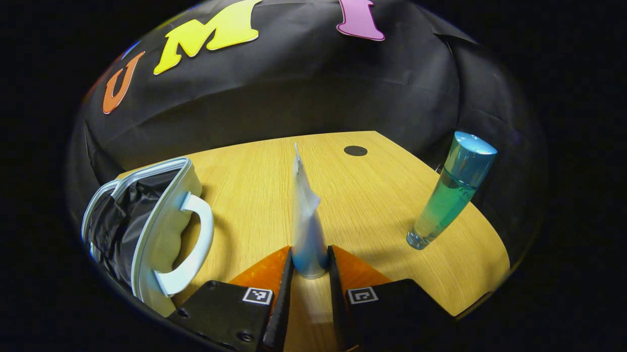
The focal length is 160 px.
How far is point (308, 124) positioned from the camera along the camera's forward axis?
428mm

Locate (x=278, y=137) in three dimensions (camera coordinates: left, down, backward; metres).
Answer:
(0.099, -0.124, -0.434)

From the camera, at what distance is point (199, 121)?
337 mm

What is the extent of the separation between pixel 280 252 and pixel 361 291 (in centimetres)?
8.3

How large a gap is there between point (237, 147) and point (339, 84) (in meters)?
0.339

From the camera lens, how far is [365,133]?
0.447 m

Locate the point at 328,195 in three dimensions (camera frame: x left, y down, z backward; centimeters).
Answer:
(-2.2, 3.2, -22.3)

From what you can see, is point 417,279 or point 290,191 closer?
point 417,279

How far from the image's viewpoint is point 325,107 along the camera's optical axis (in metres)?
0.401

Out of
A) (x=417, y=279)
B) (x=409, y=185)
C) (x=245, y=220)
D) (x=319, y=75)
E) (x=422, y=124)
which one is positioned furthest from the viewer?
(x=422, y=124)

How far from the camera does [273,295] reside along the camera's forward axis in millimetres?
63

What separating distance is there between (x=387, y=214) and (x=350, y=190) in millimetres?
67

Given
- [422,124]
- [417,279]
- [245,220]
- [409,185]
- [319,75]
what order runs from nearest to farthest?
[417,279] → [245,220] → [409,185] → [319,75] → [422,124]

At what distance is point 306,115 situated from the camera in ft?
1.335

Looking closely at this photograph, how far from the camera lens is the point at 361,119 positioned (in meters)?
0.445

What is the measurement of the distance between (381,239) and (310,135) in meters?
0.353

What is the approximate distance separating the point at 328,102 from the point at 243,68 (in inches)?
9.99

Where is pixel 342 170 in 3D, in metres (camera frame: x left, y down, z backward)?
(-0.051, -0.012, -0.277)

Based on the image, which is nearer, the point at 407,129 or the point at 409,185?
the point at 409,185

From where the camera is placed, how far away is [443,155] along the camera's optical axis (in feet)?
1.415

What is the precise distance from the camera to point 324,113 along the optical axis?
0.413 meters

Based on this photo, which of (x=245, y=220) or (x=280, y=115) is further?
(x=280, y=115)

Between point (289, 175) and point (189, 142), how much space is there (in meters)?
0.363
